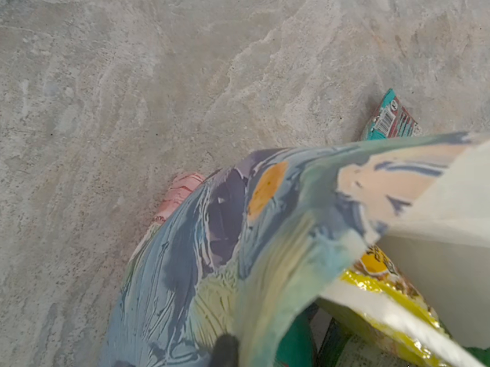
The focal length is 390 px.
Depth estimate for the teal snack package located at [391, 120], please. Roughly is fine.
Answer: That's 45 centimeters.
